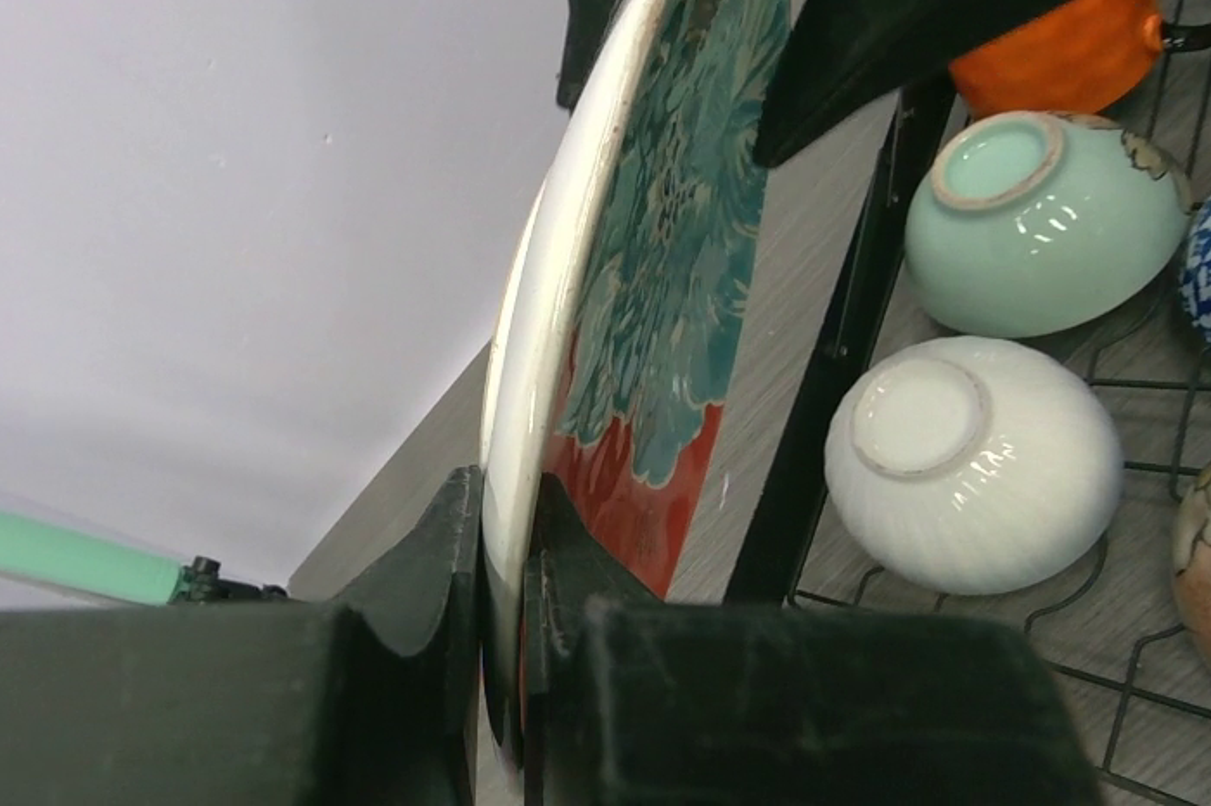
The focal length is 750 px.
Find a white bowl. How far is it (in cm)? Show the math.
Location: (973, 469)
Edge pixels: (973, 338), (973, 594)
Size in pixels = 594 - 338 = 256 px
Actual size: about 10.8 cm
Depth = focal length * actual size / size in pixels = 750 * 10.8 / 256 = 31.6 cm
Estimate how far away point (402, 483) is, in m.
0.75
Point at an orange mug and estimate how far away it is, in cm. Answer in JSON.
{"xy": [1064, 66], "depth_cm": 36.1}
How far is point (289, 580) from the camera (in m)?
0.83
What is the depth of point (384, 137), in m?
0.64
